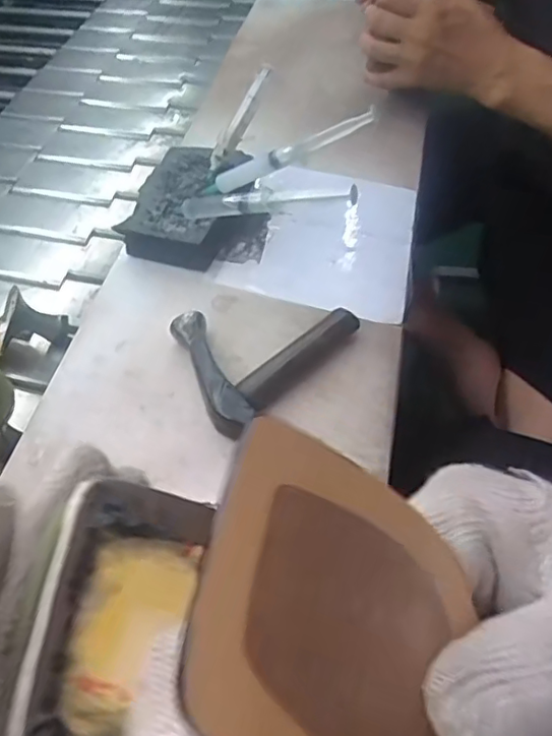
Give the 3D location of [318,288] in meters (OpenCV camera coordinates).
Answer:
(0.035, -0.067, 0.510)

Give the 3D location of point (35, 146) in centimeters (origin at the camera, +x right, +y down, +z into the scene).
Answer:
(-30.3, -27.8, 72.5)

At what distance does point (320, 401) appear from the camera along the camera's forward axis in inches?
17.11

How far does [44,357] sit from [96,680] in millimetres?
448

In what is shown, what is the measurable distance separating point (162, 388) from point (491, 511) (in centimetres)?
29.8

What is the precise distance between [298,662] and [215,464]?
0.919ft

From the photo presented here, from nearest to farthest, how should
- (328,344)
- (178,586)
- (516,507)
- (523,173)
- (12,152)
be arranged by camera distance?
(178,586)
(516,507)
(328,344)
(12,152)
(523,173)

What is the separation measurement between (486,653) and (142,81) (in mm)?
827

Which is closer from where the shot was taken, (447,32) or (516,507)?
(516,507)

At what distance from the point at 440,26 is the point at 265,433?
0.569 metres

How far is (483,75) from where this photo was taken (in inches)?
23.26

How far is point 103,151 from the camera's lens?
2.335 feet

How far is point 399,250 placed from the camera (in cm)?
53.3

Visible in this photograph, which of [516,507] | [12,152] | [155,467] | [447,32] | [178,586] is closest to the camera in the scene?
[178,586]

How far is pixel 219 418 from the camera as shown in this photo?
1.354ft

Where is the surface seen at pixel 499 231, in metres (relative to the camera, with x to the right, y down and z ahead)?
(0.387, -0.239, 1.073)

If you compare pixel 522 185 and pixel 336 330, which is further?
pixel 522 185

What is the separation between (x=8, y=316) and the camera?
1.681 feet

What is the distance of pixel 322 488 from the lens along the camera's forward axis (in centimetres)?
15.7

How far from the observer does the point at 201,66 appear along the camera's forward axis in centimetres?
88.2

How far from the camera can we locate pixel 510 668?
0.164m

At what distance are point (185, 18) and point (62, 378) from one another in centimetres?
75.0

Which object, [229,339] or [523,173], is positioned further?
[523,173]
